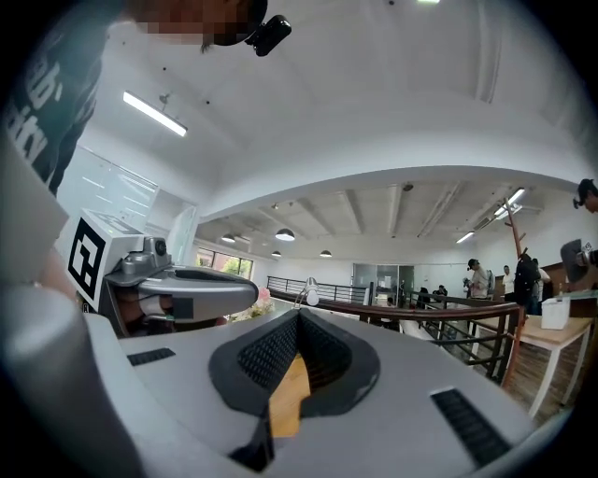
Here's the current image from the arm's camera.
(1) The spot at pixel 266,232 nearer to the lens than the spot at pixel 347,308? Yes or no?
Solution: no
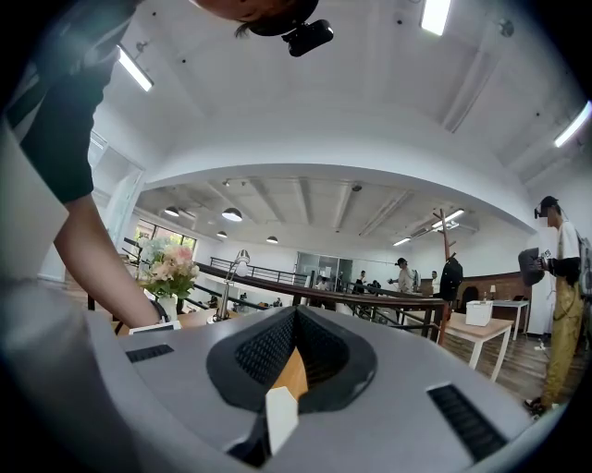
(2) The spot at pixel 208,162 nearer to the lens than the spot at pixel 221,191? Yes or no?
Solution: yes
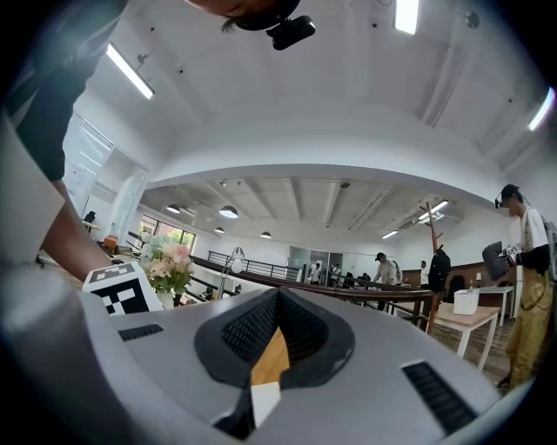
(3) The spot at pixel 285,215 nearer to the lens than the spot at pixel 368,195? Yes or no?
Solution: no
